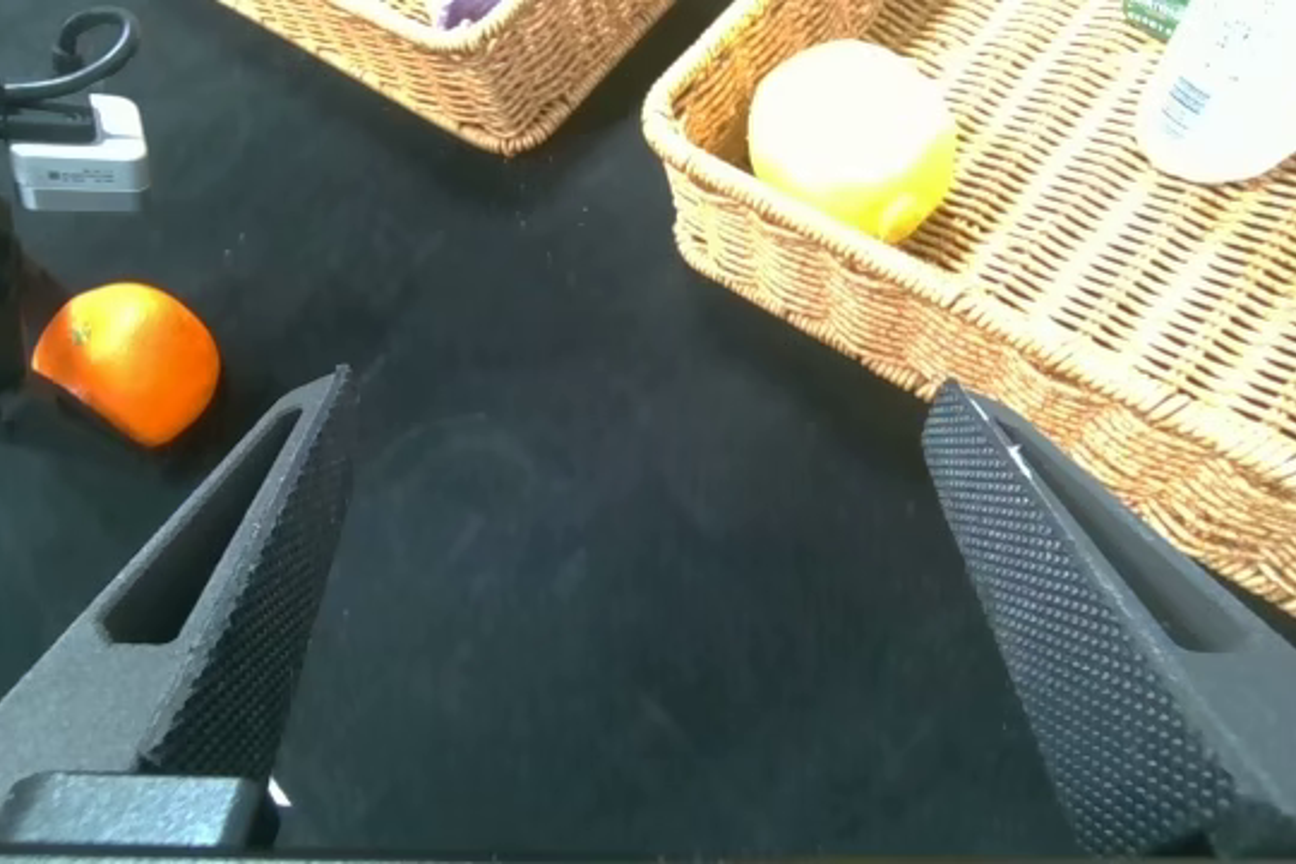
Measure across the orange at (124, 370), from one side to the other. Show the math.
True size ≈ 6.0 cm
Opposite edges: (95, 412), (175, 298)
Apparent size = √((175 - 95)² + (412 - 298)²) = 139 px
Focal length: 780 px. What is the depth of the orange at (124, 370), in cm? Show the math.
Depth = focal length · true size / apparent size = 780 · 6.0 / 139 = 33.7 cm
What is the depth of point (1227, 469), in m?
0.189
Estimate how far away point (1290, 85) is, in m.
0.231
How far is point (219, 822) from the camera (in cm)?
6.2
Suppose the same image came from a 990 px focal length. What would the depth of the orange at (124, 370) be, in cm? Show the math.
Depth = focal length · true size / apparent size = 990 · 6.0 / 139 = 42.7 cm
